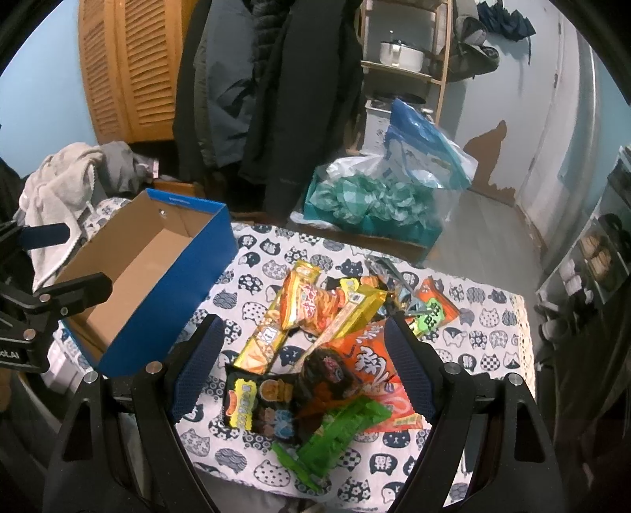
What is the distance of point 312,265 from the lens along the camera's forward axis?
40.2 cm

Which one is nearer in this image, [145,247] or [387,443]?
[387,443]

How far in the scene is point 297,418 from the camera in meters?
0.225

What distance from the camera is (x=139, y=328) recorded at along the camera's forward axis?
0.239 m

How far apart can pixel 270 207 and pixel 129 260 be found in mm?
354

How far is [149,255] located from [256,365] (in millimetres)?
338

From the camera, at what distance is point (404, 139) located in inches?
17.21

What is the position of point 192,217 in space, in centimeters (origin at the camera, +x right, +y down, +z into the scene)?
(-20.9, -7.0, 41.4)

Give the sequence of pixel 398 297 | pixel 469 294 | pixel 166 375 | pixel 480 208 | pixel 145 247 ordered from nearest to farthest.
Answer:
1. pixel 166 375
2. pixel 398 297
3. pixel 469 294
4. pixel 145 247
5. pixel 480 208

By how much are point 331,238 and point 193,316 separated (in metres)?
0.369

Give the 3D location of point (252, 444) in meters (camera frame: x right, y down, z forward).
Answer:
(-0.064, 0.229, 0.224)

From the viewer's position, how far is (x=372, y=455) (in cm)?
21.8

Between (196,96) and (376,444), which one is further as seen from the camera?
(196,96)

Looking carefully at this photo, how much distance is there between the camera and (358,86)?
55.0 centimetres

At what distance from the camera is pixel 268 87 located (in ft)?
1.724

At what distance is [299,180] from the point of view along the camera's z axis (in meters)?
0.543

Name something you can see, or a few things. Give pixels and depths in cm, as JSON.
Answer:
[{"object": "orange bag", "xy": [376, 369], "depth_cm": 21.5}, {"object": "green packet", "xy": [338, 434], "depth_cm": 19.8}, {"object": "black packet", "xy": [267, 407], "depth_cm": 23.1}, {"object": "plastic bag", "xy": [394, 188], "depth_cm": 50.6}]

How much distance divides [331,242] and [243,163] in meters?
0.420
